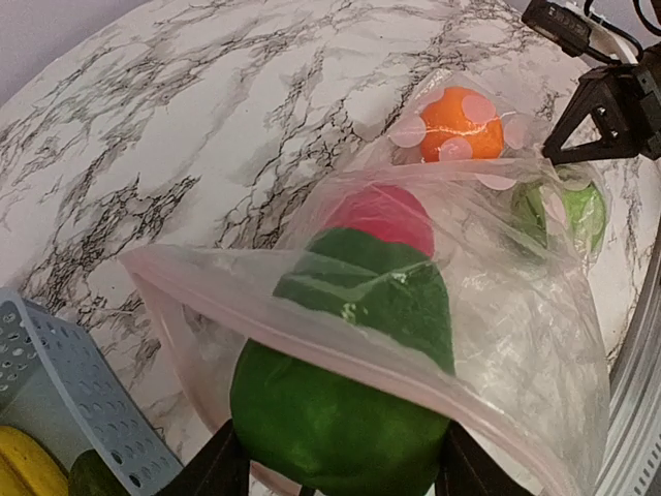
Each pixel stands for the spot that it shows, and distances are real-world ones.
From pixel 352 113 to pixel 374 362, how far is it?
270mm

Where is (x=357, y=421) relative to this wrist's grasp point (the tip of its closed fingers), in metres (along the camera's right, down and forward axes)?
(0.004, -0.014, -0.018)

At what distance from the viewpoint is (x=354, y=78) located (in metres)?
0.316

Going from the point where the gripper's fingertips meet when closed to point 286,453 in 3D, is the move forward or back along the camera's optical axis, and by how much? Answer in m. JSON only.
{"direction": "back", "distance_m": 0.018}

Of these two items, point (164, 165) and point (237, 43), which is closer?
point (164, 165)

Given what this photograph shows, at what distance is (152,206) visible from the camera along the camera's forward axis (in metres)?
0.252

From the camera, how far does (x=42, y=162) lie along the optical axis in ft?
0.838

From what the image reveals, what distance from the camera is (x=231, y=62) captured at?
0.311 metres

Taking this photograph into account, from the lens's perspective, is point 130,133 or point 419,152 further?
point 130,133

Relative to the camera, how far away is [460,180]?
0.727 feet

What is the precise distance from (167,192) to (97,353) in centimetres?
13.7

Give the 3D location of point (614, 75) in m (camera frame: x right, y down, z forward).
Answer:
(0.206, -0.133, 0.179)

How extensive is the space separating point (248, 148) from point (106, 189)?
131mm

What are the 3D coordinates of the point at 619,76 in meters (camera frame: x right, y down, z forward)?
(0.210, -0.132, 0.177)

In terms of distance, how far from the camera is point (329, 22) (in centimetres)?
34.7

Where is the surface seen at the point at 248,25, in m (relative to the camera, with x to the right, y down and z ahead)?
(-0.103, -0.265, 0.335)

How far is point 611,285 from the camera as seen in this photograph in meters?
0.270

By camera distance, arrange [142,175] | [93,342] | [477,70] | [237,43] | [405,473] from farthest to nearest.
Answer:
[477,70]
[237,43]
[142,175]
[93,342]
[405,473]

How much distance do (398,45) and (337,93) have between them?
0.374 ft

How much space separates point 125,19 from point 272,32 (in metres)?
0.222

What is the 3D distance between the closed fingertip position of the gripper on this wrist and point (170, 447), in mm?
173

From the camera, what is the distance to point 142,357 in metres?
0.214

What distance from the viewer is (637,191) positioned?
0.320 meters

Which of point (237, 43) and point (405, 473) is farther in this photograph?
point (237, 43)

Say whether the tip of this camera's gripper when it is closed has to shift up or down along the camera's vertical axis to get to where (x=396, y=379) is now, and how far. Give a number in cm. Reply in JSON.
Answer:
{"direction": "up", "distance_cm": 2.4}

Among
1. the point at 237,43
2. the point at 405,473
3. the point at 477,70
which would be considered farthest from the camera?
the point at 477,70

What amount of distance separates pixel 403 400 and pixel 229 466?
1.76 inches
